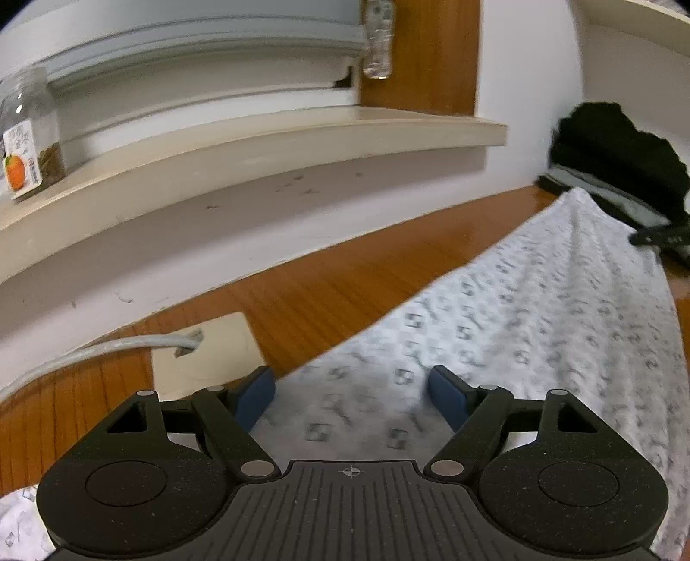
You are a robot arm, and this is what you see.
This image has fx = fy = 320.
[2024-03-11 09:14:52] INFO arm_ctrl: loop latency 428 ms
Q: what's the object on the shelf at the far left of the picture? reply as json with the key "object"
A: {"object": "clear jar with an orange picture on its label"}
Q: What is the true 3D distance from the cream plate at [207, 358] to the wooden table at [328, 289]? Report lengths in centimetres. Just the number.
A: 9.8
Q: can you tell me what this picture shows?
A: a black gripper is in front of a pale patterned cloth spread over a wooden surface, with a cream shelf behind it and some dark folded fabric at the right.
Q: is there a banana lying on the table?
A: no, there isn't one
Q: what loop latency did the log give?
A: the log gave a loop latency of 428 ms.
Q: From the camera's point of view, is the surface at [315, 83] or the cream plate at [207, 358] farther away?
A: surface at [315, 83]
Q: Say the depth of the wooden table at [328, 289]. Report lengths in centimetres. Just the number.
A: 22.9
Q: camera to the surface at [261, 107] distance pls
Report lengths in centimetres. Just the number.
A: 26.0
